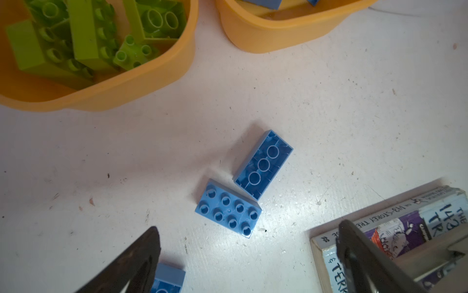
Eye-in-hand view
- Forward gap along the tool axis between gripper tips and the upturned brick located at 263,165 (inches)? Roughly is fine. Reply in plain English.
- Moving straight along its axis, the tool tip reaches the level of the upturned brick located at 263,165 after 3 in.
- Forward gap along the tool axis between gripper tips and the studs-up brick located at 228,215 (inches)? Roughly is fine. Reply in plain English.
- Moving straight along its axis, the tool tip reaches the level of the studs-up brick located at 228,215 after 2 in.
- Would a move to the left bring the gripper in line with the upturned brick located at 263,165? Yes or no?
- no
